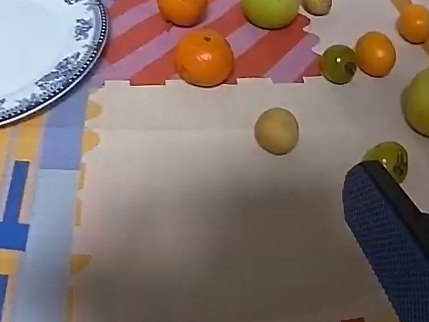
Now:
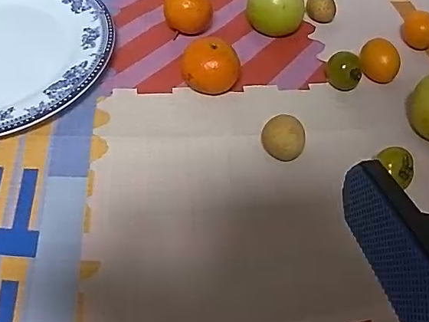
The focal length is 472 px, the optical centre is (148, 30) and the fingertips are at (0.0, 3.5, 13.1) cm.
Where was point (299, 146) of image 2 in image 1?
[293, 140]
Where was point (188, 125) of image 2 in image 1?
[180, 118]
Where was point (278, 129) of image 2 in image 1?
[271, 122]
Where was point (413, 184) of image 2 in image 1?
[407, 179]
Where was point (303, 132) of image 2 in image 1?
[297, 125]
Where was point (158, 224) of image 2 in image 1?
[150, 218]
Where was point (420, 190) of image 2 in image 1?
[416, 187]
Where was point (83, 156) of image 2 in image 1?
[75, 148]
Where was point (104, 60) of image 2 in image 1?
[97, 52]
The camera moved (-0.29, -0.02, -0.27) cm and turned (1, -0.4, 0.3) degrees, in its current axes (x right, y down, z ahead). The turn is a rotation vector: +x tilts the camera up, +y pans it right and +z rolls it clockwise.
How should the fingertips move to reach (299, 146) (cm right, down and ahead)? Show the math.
In image 1: (293, 140)
Lens distortion: too large to triangulate
Depth ≈ 27.9 cm
Right of the camera ≈ 9.5 cm
Down from the camera ≈ 7.3 cm
From the fingertips = (right, down, depth) - fingertips = (9.5, 7.3, 27.9) - (0.0, 3.5, 13.1) = (9.5, 3.8, 14.8) cm
Between the fingers? no
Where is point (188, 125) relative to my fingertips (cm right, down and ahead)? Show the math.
In image 1: (180, 118)
Lens distortion: small
Without the rotation = (180, 118) rotated by (-1, 0.4, -0.3) degrees = (184, 126)
Disparity in x = 184 - 188 = -4 px, too small to triangulate
Depth ≈ 31.5 cm
Right of the camera = (x - centre x) · depth / focal length = (188 - 148) · 31.5 / 472 = 2.7 cm
Down from the camera = (y - centre y) · depth / focal length = (125 - 30) · 31.5 / 472 = 6.3 cm
From the fingertips = (right, down, depth) - fingertips = (2.7, 6.3, 31.5) - (0.0, 3.5, 13.1) = (2.7, 2.8, 18.4) cm
Between the fingers? no
